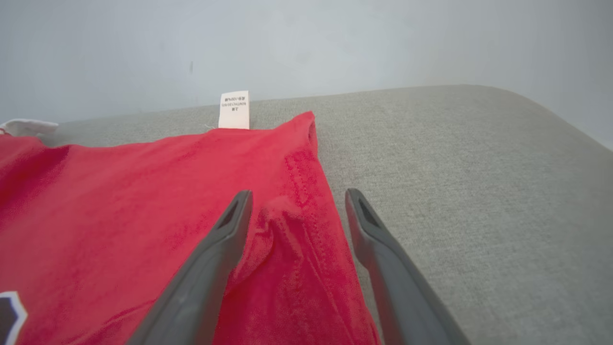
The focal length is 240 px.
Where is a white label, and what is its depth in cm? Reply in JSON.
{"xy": [235, 99], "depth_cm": 19.4}
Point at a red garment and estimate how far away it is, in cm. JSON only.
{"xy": [147, 204], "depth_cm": 14.4}
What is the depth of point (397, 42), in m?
0.372
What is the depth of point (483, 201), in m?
0.141
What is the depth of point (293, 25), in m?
0.367
